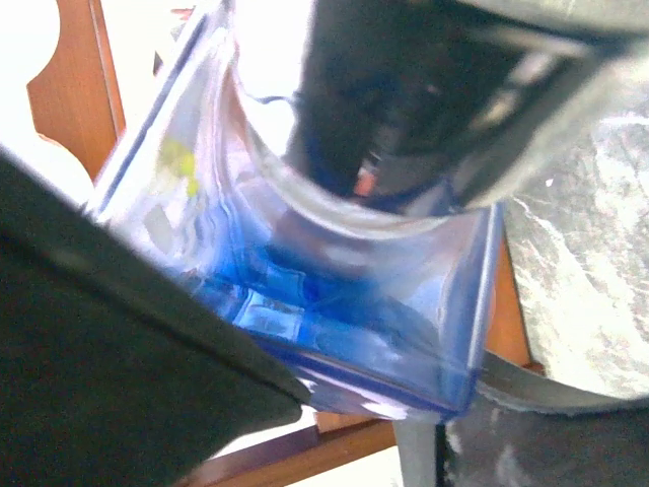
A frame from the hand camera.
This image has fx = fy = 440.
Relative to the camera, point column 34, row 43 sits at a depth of 20.7 centimeters.
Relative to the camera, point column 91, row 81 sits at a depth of 21.2 centimeters.
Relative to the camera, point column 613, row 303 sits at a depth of 23.4 centimeters.
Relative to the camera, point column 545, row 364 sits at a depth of 28.6 centimeters.
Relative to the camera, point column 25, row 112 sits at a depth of 20.5 centimeters.
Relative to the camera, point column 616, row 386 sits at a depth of 24.2 centimeters.
